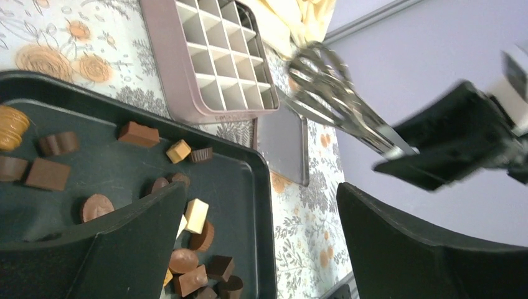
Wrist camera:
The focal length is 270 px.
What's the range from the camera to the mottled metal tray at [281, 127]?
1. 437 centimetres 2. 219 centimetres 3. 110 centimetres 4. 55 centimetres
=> 4.
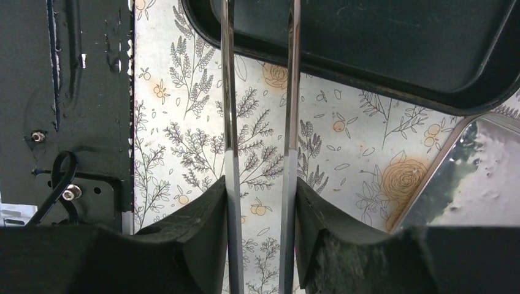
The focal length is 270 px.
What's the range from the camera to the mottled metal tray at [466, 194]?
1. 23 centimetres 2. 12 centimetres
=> 1.
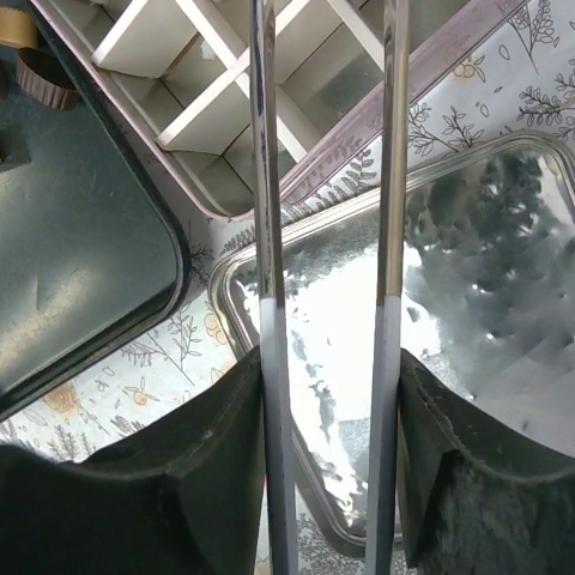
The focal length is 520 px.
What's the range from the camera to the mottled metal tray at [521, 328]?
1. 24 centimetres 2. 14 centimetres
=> 1.
